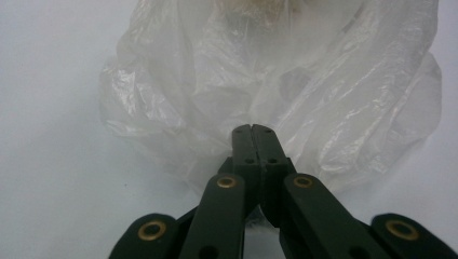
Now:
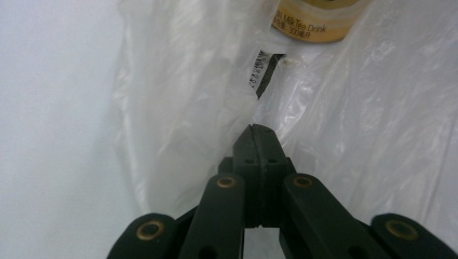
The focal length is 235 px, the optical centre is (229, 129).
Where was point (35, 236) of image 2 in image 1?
[11, 113]
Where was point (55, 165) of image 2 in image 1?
[56, 66]
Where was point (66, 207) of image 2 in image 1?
[53, 97]
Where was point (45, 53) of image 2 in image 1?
out of view
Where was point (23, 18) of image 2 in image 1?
out of view
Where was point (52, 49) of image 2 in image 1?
out of view
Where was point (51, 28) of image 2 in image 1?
out of view
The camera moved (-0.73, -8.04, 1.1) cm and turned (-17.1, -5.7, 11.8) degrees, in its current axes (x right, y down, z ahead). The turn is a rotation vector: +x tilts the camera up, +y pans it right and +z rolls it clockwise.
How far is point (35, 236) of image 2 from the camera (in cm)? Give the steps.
Match in image 1: (11, 113)
Lens distortion: small
With the camera's turn undone = (11, 113) rotated by (17.1, 5.7, -11.8) degrees = (38, 86)
Shift in y = 86 - 236 = -150 px
Pixels from centre = 86 - 129 = -43 px
Depth = (focal length * move down - pixels from centre * move ahead) / shift = (235 * (-8.04) - (-43) * 1.1) / (-150) = (-1889.4 - (-47.3)) / (-150) = -1842.1 / (-150) = 12.3 cm
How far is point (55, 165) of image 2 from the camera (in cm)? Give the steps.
Match in image 1: (56, 66)
Lens distortion: small
With the camera's turn undone = (56, 66) rotated by (17.1, 5.7, -11.8) degrees = (57, 28)
Shift in y = 28 - 165 = -137 px
Pixels from centre = 28 - 129 = -101 px
Depth = (focal length * move down - pixels from centre * move ahead) / shift = (235 * (-8.04) - (-101) * 1.1) / (-137) = (-1889.4 - (-111.1)) / (-137) = -1778.3 / (-137) = 13.0 cm
